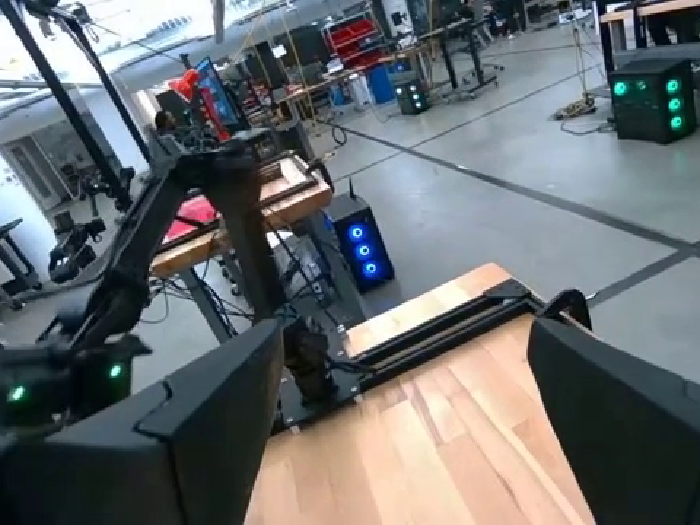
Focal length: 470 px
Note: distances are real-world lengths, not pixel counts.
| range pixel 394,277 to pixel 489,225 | 0.7 m |
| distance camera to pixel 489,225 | 3.0 m |
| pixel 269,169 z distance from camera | 2.6 m |
